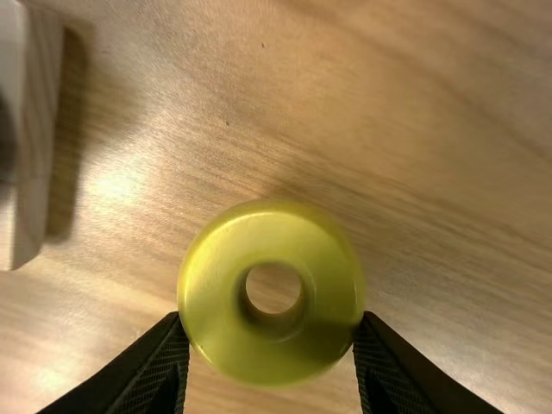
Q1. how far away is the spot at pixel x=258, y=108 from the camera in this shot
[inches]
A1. Roughly 4.4 in

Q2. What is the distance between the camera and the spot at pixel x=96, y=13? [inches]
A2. Roughly 4.1 in

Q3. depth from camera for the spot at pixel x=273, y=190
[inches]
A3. Roughly 4.7 in

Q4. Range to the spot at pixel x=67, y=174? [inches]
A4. Roughly 4.7 in

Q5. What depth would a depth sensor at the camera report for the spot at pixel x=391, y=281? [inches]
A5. Roughly 5.0 in

